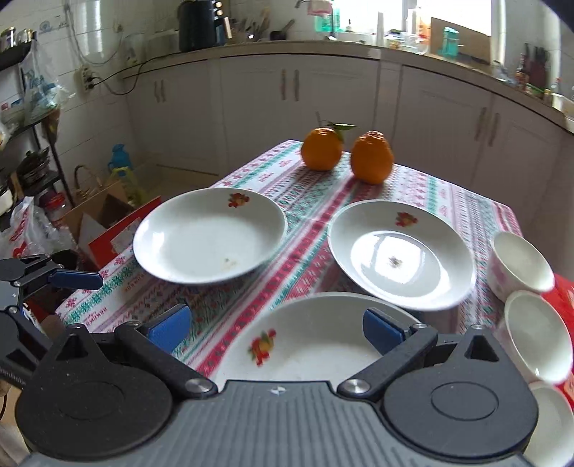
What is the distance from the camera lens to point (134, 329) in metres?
0.08

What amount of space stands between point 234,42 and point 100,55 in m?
0.90

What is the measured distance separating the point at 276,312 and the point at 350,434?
0.17 metres

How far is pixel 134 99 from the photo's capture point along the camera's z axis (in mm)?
1385

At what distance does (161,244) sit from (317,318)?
20.6 centimetres

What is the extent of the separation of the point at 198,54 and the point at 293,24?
0.60m

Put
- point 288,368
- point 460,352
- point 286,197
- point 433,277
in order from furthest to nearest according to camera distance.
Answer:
point 286,197 → point 433,277 → point 288,368 → point 460,352

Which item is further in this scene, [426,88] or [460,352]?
[426,88]

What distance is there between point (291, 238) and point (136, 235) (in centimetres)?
18.7

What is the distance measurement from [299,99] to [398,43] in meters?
0.63

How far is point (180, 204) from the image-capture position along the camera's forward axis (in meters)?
0.34

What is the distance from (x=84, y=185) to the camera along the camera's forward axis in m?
1.30

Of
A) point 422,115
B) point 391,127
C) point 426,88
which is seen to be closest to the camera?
point 426,88

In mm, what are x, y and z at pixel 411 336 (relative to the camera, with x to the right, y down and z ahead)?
(50, 33, 87)

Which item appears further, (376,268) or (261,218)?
(261,218)

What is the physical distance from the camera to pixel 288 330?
0.688 ft

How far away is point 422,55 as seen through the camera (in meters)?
0.66

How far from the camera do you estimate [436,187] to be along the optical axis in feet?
1.48

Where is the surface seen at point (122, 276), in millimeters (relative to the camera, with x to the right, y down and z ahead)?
(-184, 35, 276)

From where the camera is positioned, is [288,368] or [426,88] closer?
[288,368]

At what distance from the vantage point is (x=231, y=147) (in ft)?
4.36

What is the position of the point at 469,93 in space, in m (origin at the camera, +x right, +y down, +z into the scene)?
(0.700, -0.559, 0.669)

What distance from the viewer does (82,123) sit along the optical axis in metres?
1.20
